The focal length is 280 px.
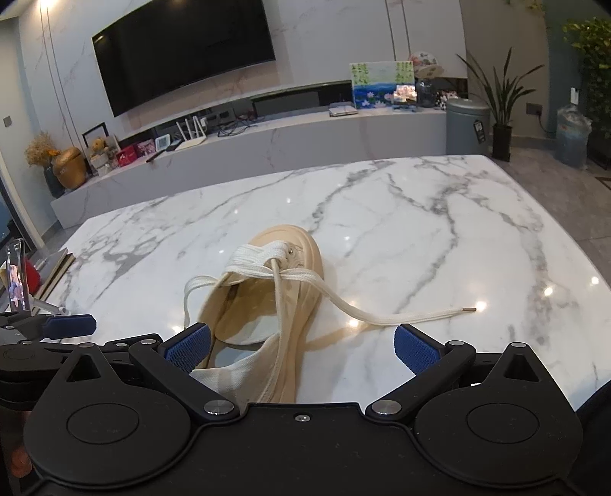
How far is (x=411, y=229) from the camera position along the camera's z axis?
378mm

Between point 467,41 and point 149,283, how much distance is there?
77.22 inches

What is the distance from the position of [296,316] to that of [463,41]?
74.81 inches

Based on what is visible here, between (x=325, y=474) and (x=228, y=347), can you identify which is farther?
(x=228, y=347)

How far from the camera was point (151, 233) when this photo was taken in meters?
0.53

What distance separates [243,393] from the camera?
0.541 feet

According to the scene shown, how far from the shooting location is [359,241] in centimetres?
37.8

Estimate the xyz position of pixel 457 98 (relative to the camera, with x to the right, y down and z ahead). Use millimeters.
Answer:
(828, -848, 1199)

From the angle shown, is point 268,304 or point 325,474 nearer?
point 325,474

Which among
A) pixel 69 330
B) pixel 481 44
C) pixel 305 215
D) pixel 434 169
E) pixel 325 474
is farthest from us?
pixel 481 44

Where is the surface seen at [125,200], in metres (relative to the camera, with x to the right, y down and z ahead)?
(-1.292, -0.413, 1.770)

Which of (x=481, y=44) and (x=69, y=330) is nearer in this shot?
(x=69, y=330)

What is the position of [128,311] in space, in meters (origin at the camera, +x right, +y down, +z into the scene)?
(-0.253, 0.079, 0.353)

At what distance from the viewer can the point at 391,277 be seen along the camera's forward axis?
1.034 feet

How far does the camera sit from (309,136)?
4.805 feet

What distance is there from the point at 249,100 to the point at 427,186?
1516 millimetres

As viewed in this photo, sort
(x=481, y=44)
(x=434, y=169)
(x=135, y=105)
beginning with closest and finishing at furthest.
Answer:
(x=434, y=169) < (x=481, y=44) < (x=135, y=105)

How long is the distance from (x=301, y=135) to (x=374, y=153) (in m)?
0.42

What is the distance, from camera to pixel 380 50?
1304 millimetres

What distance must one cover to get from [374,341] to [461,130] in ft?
4.41

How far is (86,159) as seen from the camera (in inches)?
71.52

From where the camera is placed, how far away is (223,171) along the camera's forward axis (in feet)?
5.32
